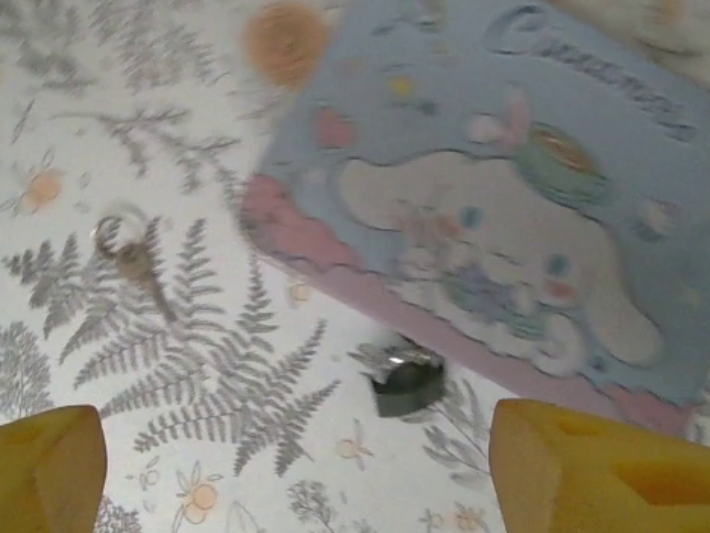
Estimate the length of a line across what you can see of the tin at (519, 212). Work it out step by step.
True size ≈ 12.7 cm
Opposite edges: (442, 354), (613, 41)
Size in the image = √((613 - 442)² + (354 - 41)²) = 357 px
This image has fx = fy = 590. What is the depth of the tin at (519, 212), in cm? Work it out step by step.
Depth = focal length · true size / size in the image = 590 · 12.7 / 357 = 21.0 cm
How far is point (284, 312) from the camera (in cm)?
27.1
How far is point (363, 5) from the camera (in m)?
0.207
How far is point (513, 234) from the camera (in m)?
0.204
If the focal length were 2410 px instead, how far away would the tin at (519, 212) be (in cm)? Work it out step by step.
Depth = focal length · true size / size in the image = 2410 · 12.7 / 357 = 85.7 cm
